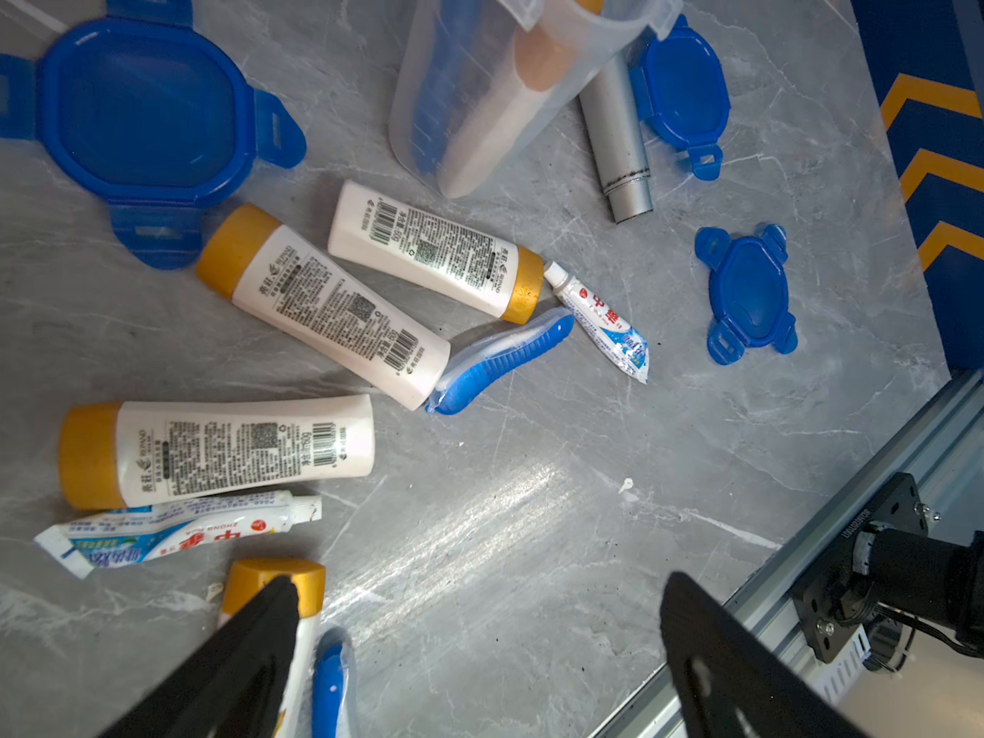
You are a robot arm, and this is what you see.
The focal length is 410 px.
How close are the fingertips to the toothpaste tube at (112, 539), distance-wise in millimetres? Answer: 167
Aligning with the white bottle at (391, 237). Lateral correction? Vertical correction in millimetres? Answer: 45 left, 47 up
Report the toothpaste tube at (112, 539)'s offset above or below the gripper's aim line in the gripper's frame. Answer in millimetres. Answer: 47 down
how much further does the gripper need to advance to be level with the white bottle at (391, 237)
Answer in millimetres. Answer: 150
